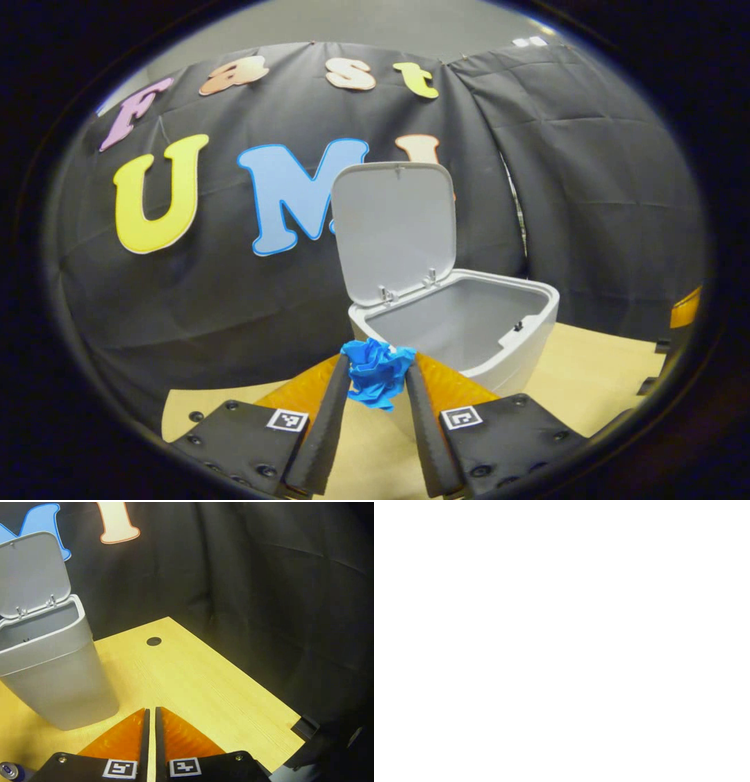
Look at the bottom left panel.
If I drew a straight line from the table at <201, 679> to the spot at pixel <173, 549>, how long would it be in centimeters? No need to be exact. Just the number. 64
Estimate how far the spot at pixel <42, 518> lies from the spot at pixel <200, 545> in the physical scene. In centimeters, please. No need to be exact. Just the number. 70
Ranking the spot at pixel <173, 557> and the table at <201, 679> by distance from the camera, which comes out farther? spot at pixel <173, 557>
